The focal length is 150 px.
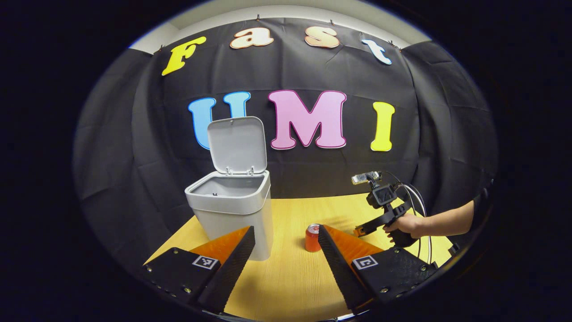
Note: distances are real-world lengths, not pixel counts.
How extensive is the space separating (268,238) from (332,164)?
0.497 metres

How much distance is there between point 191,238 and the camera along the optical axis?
0.426m

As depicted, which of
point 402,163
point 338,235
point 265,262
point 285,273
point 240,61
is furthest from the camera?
point 402,163

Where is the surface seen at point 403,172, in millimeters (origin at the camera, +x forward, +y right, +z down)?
(686, 744, 48)

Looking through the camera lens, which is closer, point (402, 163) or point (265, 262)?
point (265, 262)

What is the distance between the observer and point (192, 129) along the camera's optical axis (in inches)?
24.15

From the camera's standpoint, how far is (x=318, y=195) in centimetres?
77.5

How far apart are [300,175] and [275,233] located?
1.147ft

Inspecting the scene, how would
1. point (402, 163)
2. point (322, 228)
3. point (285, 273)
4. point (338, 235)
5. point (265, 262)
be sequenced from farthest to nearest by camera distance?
point (402, 163)
point (265, 262)
point (285, 273)
point (322, 228)
point (338, 235)

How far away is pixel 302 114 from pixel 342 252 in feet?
2.035

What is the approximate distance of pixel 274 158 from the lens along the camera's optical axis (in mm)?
693

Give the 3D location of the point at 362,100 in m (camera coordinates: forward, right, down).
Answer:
(0.561, 0.373, -0.363)

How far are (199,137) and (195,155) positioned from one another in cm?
12.6

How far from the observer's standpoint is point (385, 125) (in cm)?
59.5

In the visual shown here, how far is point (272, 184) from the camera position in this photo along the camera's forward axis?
0.758m

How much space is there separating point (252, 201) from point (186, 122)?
0.658m

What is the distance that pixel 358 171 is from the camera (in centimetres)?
70.2

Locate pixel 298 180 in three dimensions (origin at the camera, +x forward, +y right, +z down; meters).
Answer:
(0.740, 0.064, 0.090)

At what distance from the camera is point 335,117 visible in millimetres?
599

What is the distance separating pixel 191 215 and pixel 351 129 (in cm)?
121.3

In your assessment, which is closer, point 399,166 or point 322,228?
point 322,228

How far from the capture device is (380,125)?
598mm
